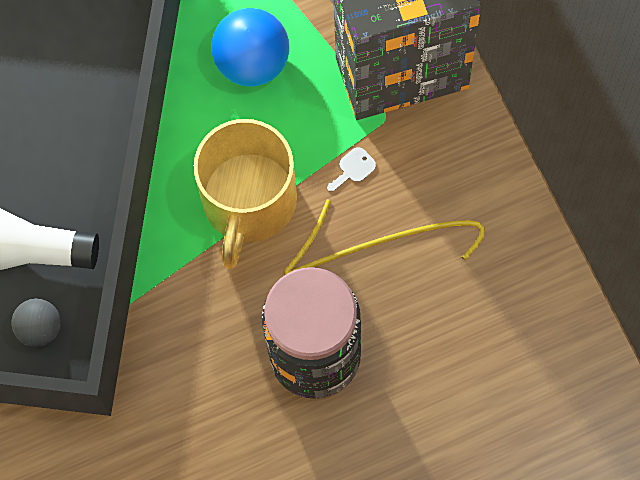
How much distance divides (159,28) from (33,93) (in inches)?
5.53

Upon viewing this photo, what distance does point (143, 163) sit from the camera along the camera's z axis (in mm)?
1420

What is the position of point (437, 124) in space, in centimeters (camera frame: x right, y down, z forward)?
(10.2, -10.0, 147.5)

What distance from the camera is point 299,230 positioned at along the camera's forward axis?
4.749ft

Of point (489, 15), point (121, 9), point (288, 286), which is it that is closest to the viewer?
point (288, 286)

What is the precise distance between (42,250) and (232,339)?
0.17 m

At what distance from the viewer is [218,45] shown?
1.44 meters

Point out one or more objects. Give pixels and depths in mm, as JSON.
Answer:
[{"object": "box", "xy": [403, 50], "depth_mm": 1365}]

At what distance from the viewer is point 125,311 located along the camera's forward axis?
1414mm

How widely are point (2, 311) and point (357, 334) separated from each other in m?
0.32

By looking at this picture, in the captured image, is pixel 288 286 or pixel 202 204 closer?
pixel 288 286

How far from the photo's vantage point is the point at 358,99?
1.43 metres

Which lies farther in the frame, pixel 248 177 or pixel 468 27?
pixel 248 177

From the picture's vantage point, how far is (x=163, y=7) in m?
1.43

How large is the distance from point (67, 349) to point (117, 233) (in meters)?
0.12

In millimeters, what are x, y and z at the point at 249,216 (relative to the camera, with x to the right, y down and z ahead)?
(-57, -19, 1381)

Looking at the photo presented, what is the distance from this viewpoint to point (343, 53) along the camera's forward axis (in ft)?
4.67

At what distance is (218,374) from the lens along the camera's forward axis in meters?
1.41
